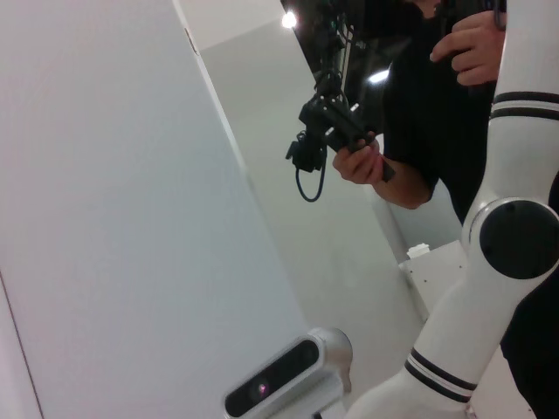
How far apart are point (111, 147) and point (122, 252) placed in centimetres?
16.2

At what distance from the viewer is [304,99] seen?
6.882ft

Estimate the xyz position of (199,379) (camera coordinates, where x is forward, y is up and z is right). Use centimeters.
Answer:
(72.2, -22.6, -10.0)

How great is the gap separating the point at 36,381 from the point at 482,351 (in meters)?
0.592

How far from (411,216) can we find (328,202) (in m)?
2.266

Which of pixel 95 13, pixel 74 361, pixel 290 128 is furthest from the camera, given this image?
pixel 290 128

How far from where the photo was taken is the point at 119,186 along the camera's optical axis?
0.786 meters

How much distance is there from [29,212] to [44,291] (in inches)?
4.62

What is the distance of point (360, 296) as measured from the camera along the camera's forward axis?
6.131 ft

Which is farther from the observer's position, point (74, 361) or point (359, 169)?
point (359, 169)

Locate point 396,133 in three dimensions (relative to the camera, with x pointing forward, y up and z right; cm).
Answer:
(107.4, 15.8, 24.7)

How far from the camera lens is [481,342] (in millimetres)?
394

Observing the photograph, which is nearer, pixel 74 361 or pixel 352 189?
pixel 74 361

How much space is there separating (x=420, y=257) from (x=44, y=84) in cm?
136.8

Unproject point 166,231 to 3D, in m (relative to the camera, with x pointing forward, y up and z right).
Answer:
(0.770, -0.028, -0.156)

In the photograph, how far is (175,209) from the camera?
77.9 cm

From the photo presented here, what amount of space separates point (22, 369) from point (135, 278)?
0.187m

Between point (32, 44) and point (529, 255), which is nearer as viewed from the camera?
point (529, 255)

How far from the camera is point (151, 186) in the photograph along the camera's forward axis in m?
0.787

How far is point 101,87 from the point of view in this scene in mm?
823

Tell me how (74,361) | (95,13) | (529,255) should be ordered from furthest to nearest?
(95,13), (74,361), (529,255)

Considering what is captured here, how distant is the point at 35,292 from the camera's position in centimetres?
75.1

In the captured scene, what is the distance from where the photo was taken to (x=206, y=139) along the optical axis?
80.9cm
